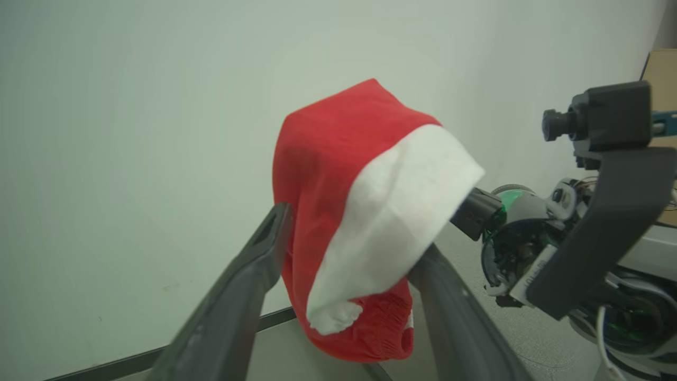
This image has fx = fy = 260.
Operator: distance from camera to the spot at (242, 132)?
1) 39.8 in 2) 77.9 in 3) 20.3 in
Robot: 3
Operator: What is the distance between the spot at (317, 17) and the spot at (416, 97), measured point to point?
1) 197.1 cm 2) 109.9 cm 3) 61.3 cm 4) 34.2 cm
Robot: 4
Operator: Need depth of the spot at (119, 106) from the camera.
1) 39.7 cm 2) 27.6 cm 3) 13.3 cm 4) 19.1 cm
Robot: 1
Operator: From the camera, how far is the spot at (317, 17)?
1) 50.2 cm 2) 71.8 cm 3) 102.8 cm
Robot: 1
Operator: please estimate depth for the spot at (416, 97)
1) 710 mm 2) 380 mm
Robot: 1
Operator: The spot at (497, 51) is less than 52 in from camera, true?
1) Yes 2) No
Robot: 1
